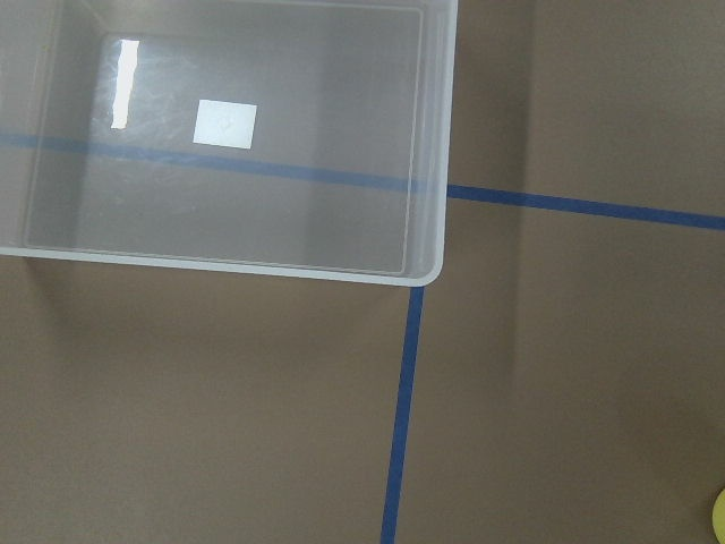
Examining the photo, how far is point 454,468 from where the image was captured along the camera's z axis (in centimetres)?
37.6

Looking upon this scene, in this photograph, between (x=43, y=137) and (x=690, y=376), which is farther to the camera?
(x=43, y=137)

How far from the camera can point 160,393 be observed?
0.38 m

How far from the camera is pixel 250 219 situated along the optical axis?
39.6cm

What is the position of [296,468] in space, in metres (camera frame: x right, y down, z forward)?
(-0.048, 0.139, 0.378)

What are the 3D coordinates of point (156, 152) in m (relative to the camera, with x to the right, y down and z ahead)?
(-0.157, -0.094, 0.403)

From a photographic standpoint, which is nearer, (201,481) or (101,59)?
(201,481)

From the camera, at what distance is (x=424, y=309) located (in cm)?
38.8

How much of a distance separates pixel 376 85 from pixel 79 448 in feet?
1.14

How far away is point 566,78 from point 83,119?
37.3 centimetres

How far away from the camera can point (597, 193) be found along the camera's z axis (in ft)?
1.29

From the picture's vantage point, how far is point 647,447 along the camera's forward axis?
37.5 centimetres

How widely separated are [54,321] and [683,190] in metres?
0.48

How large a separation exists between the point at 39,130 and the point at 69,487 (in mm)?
269

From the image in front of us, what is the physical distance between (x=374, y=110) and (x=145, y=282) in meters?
0.22

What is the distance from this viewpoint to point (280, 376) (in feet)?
1.26

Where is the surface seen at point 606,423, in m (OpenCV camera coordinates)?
(0.174, 0.106, 0.377)

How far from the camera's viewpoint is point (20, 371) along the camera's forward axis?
1.272 feet

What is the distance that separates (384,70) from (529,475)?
31.8 cm

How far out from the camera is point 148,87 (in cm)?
40.8
